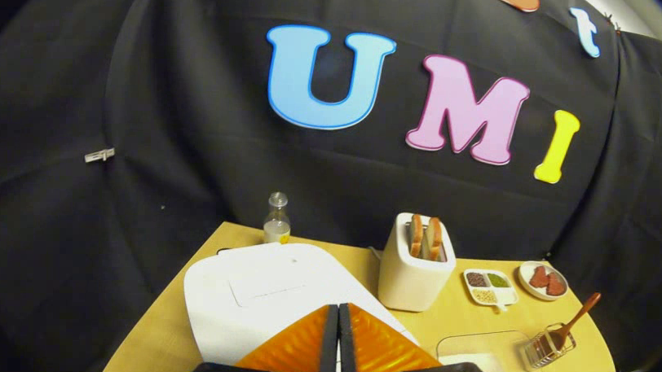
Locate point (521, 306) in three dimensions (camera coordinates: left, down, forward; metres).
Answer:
(-0.525, 0.379, 0.501)

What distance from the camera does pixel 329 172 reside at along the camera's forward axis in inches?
27.07

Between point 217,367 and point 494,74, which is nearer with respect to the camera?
point 217,367

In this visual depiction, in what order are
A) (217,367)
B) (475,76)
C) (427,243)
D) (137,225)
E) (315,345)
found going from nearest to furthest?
(217,367)
(315,345)
(427,243)
(475,76)
(137,225)

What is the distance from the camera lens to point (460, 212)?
0.710 metres

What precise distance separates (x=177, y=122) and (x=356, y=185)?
1.810 ft

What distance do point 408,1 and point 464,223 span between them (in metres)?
0.746

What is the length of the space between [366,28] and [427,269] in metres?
0.636

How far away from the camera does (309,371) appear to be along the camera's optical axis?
7.6 cm

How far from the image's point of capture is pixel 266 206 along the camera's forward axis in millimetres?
723

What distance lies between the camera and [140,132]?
62.4 cm

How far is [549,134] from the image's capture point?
22.65 inches

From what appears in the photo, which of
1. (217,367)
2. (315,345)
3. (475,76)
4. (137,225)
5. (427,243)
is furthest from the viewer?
(137,225)

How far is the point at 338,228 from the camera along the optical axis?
74.3cm

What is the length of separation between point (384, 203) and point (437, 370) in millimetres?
663

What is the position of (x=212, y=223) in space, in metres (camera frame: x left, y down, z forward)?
(0.381, 0.136, 0.767)

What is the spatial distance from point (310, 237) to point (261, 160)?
288mm

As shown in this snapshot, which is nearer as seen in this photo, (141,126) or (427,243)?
(427,243)

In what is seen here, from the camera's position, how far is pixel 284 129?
651mm

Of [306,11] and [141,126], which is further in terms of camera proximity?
[141,126]

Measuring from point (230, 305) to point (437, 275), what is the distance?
370mm

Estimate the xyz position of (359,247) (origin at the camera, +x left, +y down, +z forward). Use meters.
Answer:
(-0.084, 0.209, 0.762)

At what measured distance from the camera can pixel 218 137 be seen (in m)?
0.643
